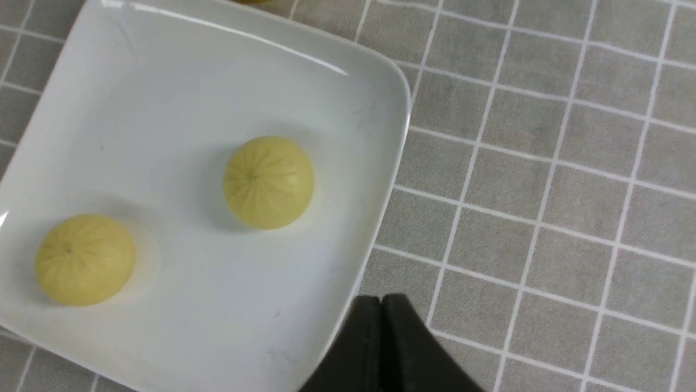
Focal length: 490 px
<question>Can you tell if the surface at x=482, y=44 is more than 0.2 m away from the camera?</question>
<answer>Yes</answer>
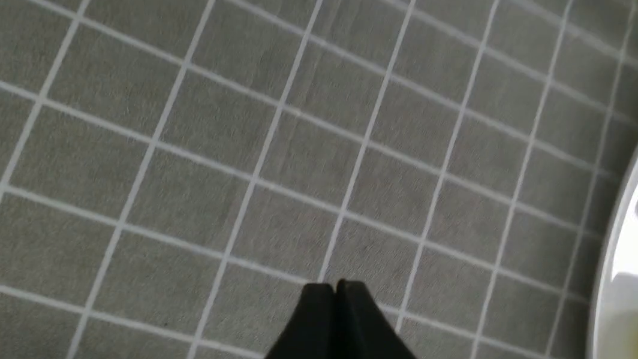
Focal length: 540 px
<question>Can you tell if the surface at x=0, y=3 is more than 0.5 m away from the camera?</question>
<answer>No</answer>
